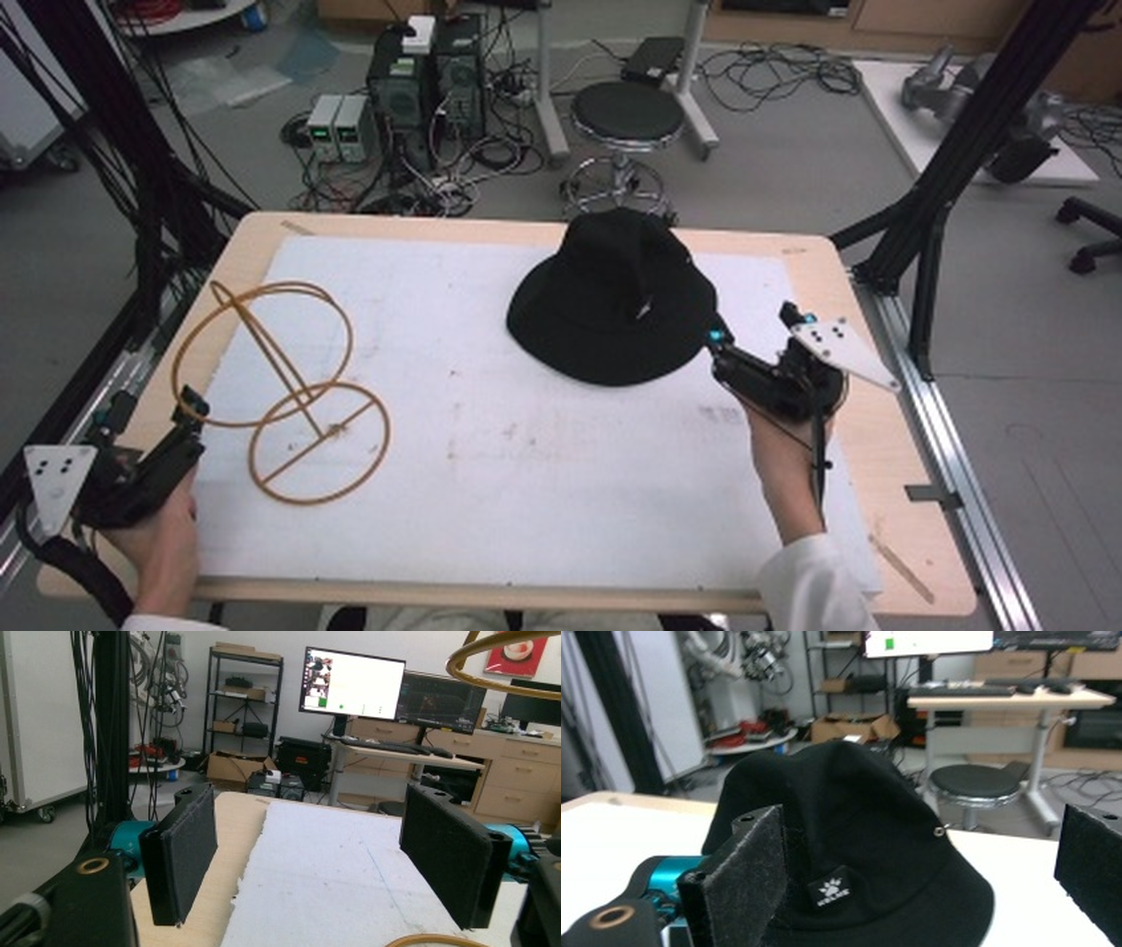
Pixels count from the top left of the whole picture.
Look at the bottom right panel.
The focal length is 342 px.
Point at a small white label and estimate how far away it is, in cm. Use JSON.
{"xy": [833, 889], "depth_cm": 25.3}
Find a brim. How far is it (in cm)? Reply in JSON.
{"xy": [923, 935], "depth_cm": 27.1}
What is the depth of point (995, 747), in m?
1.895
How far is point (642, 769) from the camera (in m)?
1.294
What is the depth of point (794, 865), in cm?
25.7
